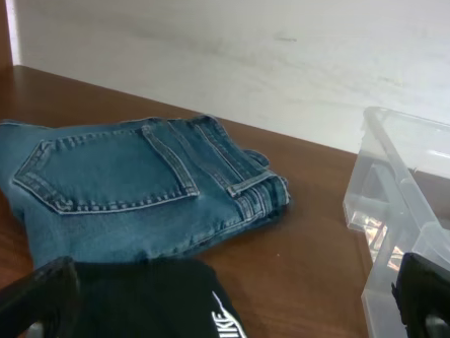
Operator: Suppose the jeans @ column 131, row 191 and a cup placed at the exact middle of the image trade positions. Which way does the jeans @ column 131, row 191 travel, right or left?
Robot: right
Operator: If this photo were flipped horizontally, which side would the container @ column 435, row 169 be on, left or right?
Robot: left
Operator: From which side should air be blown at the jeans @ column 131, row 191 to move it away from the photo's middle, right or left?
Robot: right
Operator: A card covers exactly one half of the image, right or left. Which half must it be if the part of the container @ column 435, row 169 is hidden?
Robot: right
